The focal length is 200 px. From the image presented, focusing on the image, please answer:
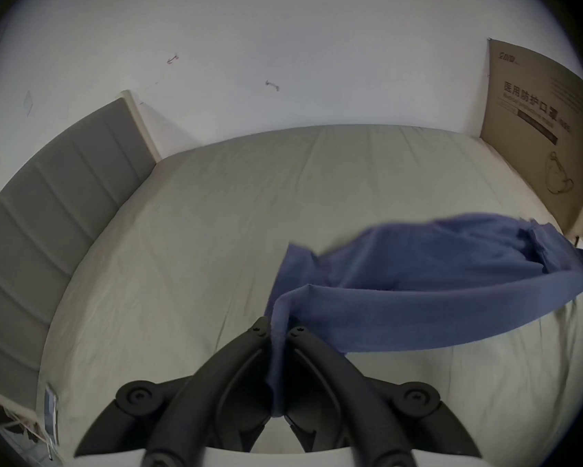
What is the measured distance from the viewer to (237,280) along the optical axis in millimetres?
262

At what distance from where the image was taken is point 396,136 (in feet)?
1.74

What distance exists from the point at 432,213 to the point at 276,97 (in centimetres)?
62.2

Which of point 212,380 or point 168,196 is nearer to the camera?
point 212,380

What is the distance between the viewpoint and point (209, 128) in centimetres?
67.8

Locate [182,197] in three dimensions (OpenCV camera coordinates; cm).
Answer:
(-27.7, -9.1, 44.0)

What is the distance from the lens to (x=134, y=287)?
0.27 m

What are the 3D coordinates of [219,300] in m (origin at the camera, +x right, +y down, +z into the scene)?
(-0.096, 0.091, 0.243)

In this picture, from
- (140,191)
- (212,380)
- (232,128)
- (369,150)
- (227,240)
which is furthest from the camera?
(232,128)

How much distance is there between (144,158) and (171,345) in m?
0.81

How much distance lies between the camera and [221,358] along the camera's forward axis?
2.53 inches

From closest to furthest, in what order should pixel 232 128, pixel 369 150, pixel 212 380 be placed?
pixel 212 380
pixel 369 150
pixel 232 128

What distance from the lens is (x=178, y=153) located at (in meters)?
0.72

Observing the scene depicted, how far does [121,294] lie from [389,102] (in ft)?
3.16

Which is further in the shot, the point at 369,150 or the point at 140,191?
the point at 140,191

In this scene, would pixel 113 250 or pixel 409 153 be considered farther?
pixel 409 153

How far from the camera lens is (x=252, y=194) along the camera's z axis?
1.297 ft

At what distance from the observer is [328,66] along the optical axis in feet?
1.63

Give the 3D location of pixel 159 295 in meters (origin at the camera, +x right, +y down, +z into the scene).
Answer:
(-0.210, 0.101, 0.254)

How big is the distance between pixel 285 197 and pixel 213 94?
0.57 m

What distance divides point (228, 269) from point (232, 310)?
0.07 meters

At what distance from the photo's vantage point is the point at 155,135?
2.219 ft

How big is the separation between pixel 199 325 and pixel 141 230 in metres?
0.32
